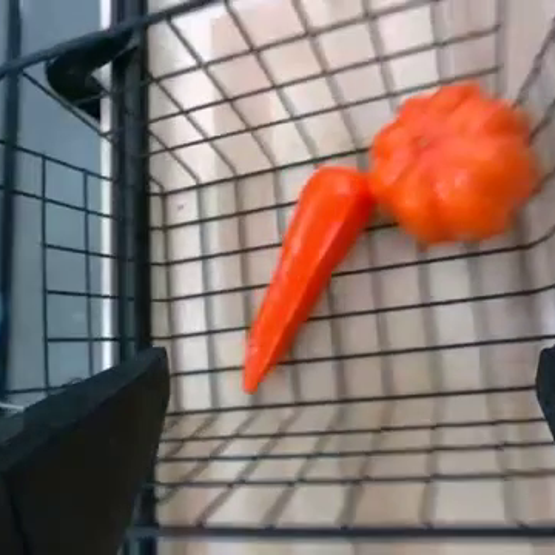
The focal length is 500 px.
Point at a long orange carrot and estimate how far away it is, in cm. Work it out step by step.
Position in the image: (306, 265)
Edge pixels: (242, 360), (356, 169)
Apparent size = √((356 - 242)² + (360 - 169)²) = 222 px
True size ≈ 13.0 cm
Distance from the camera = focal length · true size / apparent size = 500 · 13.0 / 222 = 29.3 cm
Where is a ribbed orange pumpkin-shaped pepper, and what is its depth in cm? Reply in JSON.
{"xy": [457, 159], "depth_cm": 23.5}
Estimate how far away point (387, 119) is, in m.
0.312
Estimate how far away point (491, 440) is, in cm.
27.3
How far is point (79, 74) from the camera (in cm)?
36.4
